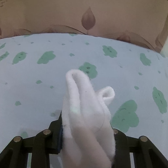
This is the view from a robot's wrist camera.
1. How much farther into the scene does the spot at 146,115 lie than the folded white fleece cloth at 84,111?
Around 7.0 centimetres
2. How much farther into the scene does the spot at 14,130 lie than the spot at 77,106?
Around 3.4 centimetres
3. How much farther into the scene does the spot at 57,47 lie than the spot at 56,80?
Around 9.4 centimetres
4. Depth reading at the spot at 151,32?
Around 27.5 centimetres
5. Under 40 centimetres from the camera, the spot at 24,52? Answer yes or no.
Yes
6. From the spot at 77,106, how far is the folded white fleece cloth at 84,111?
Around 0.8 centimetres
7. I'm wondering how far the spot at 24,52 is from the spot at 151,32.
Around 45.2 centimetres
